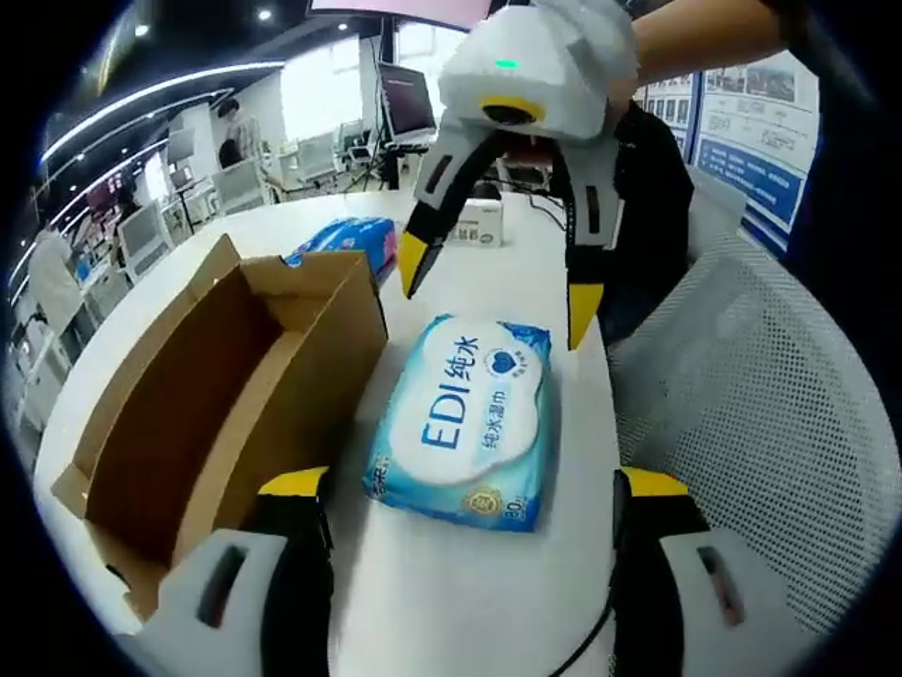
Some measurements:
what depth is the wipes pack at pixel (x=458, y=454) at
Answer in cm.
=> 13.3
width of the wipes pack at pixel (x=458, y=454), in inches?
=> 3.4
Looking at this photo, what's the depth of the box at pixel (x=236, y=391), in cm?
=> 21.7
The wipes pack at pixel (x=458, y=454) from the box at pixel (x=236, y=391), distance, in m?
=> 0.232
